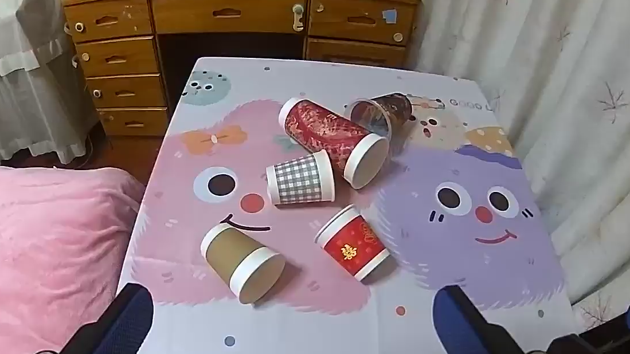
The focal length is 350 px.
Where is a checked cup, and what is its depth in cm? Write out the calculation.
Pixel: (301, 179)
Edges: (266, 181), (334, 175)
Size in pixels = √((334 − 266)² + (181 − 175)²) = 68 px
Physical size ≈ 10.6 cm
Distance = focal length × physical size / size in pixels = 350 × 10.6 / 68 = 54.6 cm
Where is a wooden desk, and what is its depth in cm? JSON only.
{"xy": [241, 9], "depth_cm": 132.7}
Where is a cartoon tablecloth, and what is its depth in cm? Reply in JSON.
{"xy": [419, 353], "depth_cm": 44.4}
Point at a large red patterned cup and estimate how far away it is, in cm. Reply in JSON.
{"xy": [333, 141], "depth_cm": 57.6}
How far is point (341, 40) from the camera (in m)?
1.407
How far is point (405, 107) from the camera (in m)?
0.718
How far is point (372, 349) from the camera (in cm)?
44.5
